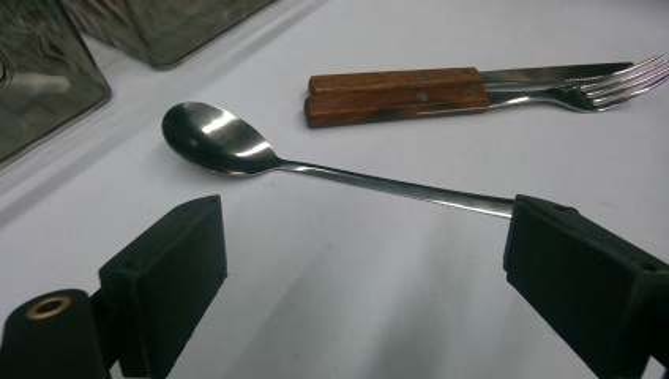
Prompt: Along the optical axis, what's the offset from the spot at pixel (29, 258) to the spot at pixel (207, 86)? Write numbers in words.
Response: Six centimetres

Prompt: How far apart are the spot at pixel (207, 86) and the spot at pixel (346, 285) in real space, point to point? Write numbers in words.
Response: Fourteen centimetres

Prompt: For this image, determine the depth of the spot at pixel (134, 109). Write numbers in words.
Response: Eighteen centimetres

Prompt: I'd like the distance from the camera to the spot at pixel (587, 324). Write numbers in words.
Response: Seven centimetres

